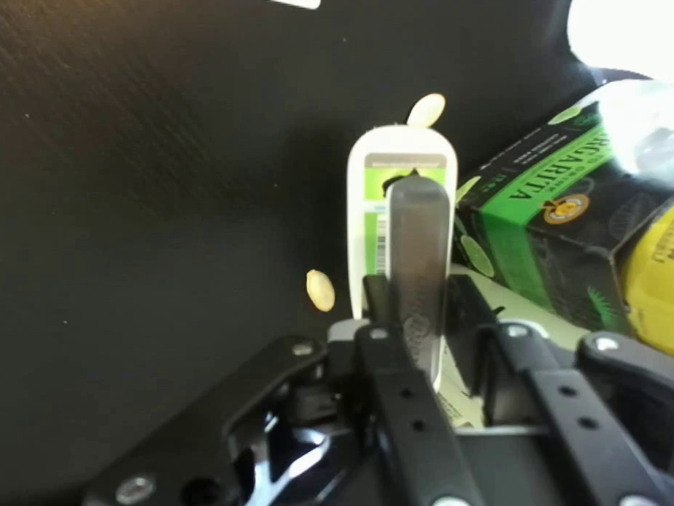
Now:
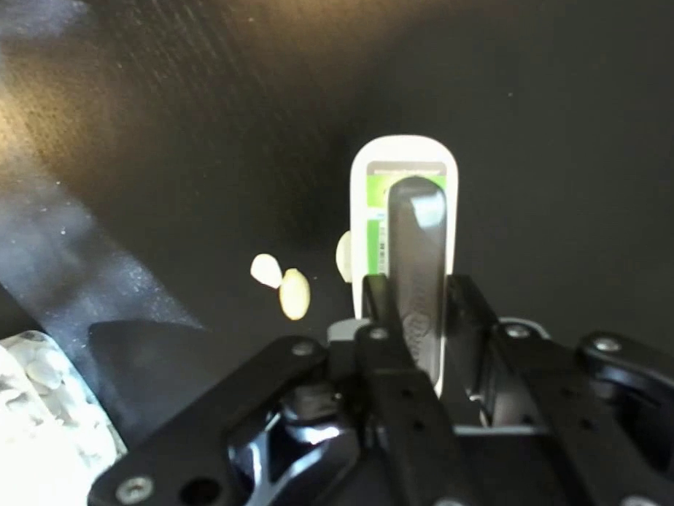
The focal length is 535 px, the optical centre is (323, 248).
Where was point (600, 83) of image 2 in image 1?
[125, 90]
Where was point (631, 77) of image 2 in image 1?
[155, 79]
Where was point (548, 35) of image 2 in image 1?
[48, 48]
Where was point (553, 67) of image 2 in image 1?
[67, 81]
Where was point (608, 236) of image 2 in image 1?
[185, 236]
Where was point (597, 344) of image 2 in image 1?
on the gripper
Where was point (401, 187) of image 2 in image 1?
moved
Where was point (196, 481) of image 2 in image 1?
on the gripper
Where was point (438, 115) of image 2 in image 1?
out of view
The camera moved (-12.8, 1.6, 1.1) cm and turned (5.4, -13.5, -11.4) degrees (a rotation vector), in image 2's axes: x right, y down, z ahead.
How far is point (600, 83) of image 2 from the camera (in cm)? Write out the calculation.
In image 1: (125, 90)
Lens distortion: small
With the camera's turn undone = (125, 90) rotated by (-5.4, 13.5, 11.4) degrees = (289, 129)
Parallax in x = 289 - 600 = -311 px
Pixels from centre = 289 - 323 = -34 px
Depth = (focal length * move right - pixels from centre * move ahead) / parallax = (535 * (-12.8) - (-34) * 1.1) / (-311) = (-6848 - (-37.4)) / (-311) = -6810.6 / (-311) = 21.9 cm
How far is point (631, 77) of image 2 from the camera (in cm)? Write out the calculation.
In image 1: (155, 79)
Lens distortion: small
With the camera's turn undone = (155, 79) rotated by (-5.4, 13.5, 11.4) degrees = (317, 122)
Parallax in x = 317 - 631 = -314 px
Pixels from centre = 317 - 323 = -6 px
Depth = (focal length * move right - pixels from centre * move ahead) / parallax = (535 * (-12.8) - (-6) * 1.1) / (-314) = (-6848 - (-6.6)) / (-314) = -6841.4 / (-314) = 21.8 cm
